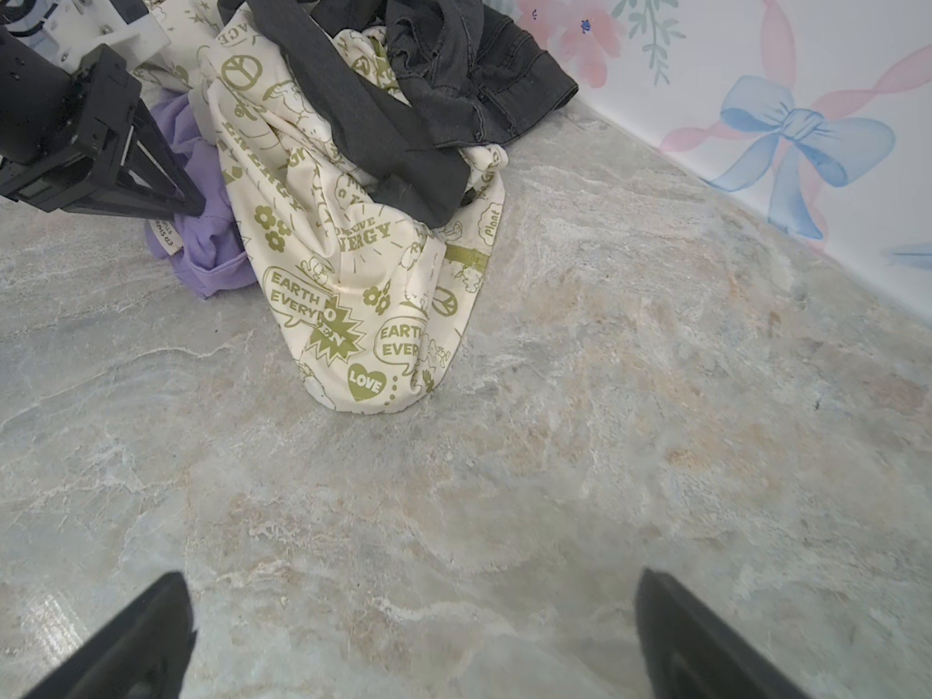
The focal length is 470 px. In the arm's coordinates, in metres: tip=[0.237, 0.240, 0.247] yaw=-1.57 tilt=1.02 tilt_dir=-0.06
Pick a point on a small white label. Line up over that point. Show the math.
Small white label: at (164, 231)
Going straight down, the gripper lands at: (376, 626)
Error right in the picture: about -0.168 m
Error up in the picture: about 0.239 m
Picture right, in the arm's axes = (cos(yaw), sin(yaw)) = (cos(-1.57), sin(-1.57)) = (0.001, -1.000)
Picture up, in the arm's axes = (-sin(yaw), cos(yaw)) = (1.000, 0.001)
Move = error right * picture right + error up * picture up = -0.168 * (0.001, -1.000) + 0.239 * (1.000, 0.001) = (0.239, 0.168) m
Target = tip + move = (0.237, 0.240) + (0.239, 0.168) = (0.476, 0.408) m
Distance to move = sqrt(0.239^2 + 0.168^2) = 0.292 m
Lined up already (within 0.02 m)? 0.292 >= 0.02, so no
